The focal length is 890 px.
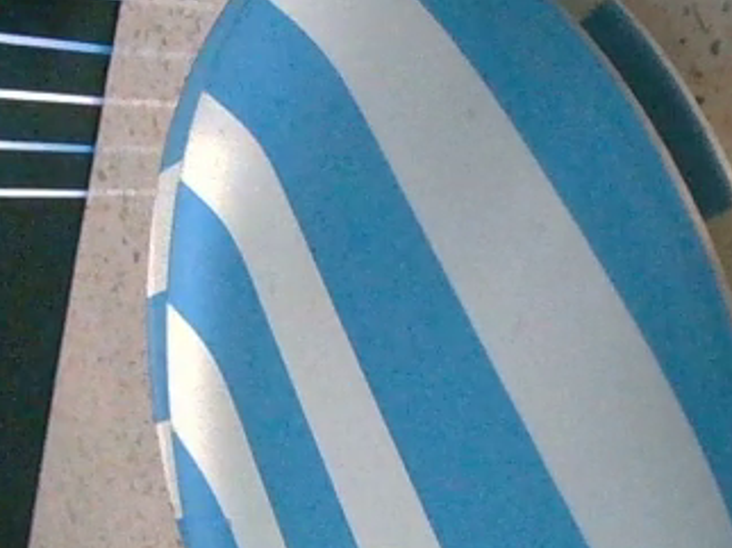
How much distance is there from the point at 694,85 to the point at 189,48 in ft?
0.541

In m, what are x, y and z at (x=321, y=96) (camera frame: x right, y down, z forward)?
(-0.009, -0.036, 0.189)

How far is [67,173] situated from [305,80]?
160mm

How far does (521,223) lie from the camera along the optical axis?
0.142 meters

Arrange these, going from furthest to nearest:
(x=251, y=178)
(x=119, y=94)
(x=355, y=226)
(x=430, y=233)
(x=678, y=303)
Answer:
1. (x=119, y=94)
2. (x=251, y=178)
3. (x=355, y=226)
4. (x=430, y=233)
5. (x=678, y=303)

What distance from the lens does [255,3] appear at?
0.205 meters

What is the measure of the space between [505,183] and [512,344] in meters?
0.026

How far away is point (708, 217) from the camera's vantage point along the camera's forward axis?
0.115 m

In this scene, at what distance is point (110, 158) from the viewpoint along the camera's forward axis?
31.3cm

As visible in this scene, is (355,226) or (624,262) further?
(355,226)

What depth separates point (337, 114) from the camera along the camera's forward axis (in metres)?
0.185

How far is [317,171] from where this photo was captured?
7.57 inches

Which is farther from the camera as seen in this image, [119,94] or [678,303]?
[119,94]

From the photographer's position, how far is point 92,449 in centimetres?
35.4

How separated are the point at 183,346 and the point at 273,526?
0.058 metres

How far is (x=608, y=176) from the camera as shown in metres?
0.126

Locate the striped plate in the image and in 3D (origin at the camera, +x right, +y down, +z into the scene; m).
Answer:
(480, 392), at (0.020, 0.020, 0.152)

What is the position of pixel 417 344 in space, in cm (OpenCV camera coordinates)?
(1.0, 1.3, 16.8)
